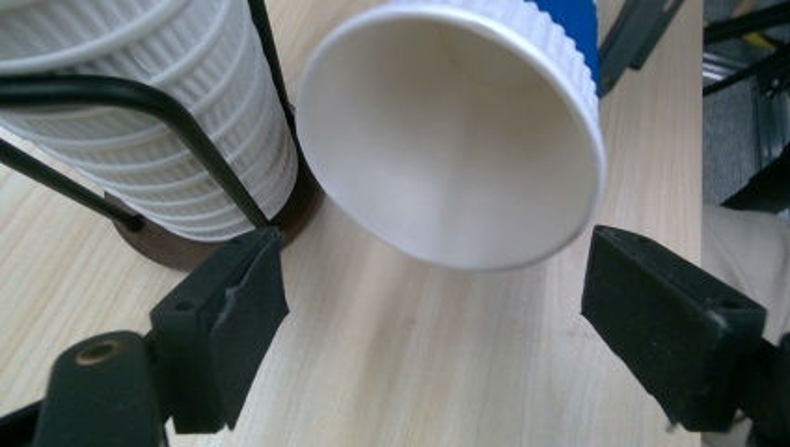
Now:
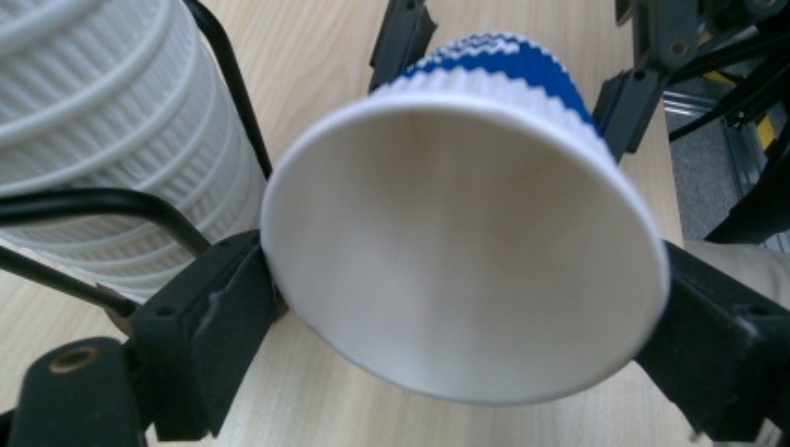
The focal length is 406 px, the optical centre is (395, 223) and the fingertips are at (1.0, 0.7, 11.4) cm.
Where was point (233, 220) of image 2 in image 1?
[246, 136]
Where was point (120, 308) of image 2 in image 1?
[128, 222]
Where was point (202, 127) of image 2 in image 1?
[216, 23]
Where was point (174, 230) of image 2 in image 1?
[186, 135]
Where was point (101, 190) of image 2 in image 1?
[109, 80]
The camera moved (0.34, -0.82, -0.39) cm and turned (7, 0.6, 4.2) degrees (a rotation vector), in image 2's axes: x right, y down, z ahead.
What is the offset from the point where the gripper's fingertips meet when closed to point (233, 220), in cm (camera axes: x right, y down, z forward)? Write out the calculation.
Match in image 1: (246, 136)
Lens distortion: small
Corrected for the turn = (246, 136) rotated by (-7, -0.6, -4.2) degrees = (240, 198)
Shift in y = 198 − 220 = -22 px
Pixels from centre = 198 − 223 = -25 px
Depth = (focal length × move down − pixels from centre × move ahead) ÷ shift = (406 × (-0.82) − (-25) × (-0.39)) ÷ (-22) = (-332.92 − 9.75) ÷ (-22) = -342.67 ÷ (-22) = 15.6 cm
Right of the camera = (x − centre x) × depth ÷ focal length = (233 − 395) × 15.6 ÷ 406 = -6.2 cm
Down from the camera = (y − centre y) × depth ÷ focal length = (220 − 223) × 15.6 ÷ 406 = -0.1 cm
Offset = (right, down, depth) − fingertips = (-6.2, -0.1, 15.6) − (1.0, 0.7, 11.4) = (-7.2, -0.8, 4.2) cm
Between the fingers? no
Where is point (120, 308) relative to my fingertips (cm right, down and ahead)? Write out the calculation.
Match in image 1: (128, 222)
Lens distortion: small
Corrected for the turn = (128, 222) rotated by (-7, -0.6, -4.2) degrees = (122, 292)
Shift in y = 292 − 308 = -16 px
Pixels from centre = 292 − 223 = 69 px
Depth = (focal length × move down − pixels from centre × move ahead) ÷ shift = (406 × (-0.82) − 69 × (-0.39)) ÷ (-16) = (-332.92 − (-26.91)) ÷ (-16) = -306.01 ÷ (-16) = 19.1 cm
Right of the camera ≈ -13.1 cm
Down from the camera ≈ 4.0 cm
Offset = (right, down, depth) − fingertips = (-13.1, 4.0, 19.1) − (1.0, 0.7, 11.4) = (-14.1, 3.3, 7.7) cm
Between the fingers? no
